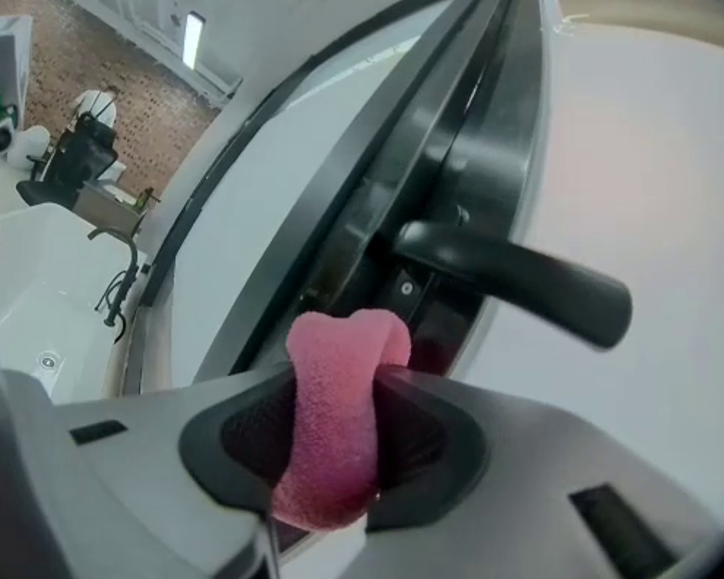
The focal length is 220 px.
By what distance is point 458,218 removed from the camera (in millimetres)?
151

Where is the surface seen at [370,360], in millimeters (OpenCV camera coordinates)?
(4, 33, 103)

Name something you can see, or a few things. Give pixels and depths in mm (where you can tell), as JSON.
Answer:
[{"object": "cloth", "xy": [332, 462]}, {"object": "handle", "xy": [527, 278], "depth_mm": 69}]

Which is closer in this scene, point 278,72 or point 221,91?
point 278,72

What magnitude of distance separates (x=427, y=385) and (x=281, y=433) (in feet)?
0.213

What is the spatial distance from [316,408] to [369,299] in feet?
0.279

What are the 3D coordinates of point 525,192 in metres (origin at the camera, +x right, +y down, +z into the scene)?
(0.124, -0.067, 0.138)

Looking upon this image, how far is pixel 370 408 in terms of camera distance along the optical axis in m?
0.101

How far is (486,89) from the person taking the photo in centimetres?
17.0

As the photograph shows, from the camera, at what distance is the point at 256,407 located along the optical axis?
0.068 metres

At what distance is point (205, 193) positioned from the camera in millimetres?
1330

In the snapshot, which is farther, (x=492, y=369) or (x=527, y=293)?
(x=492, y=369)

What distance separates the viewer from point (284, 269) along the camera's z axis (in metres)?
0.168

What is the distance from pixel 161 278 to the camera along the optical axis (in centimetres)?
133.0

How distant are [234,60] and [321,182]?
3426 millimetres

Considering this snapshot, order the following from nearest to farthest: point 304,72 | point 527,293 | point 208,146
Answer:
1. point 527,293
2. point 304,72
3. point 208,146

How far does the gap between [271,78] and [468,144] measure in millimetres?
2981

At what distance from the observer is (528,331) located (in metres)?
0.130
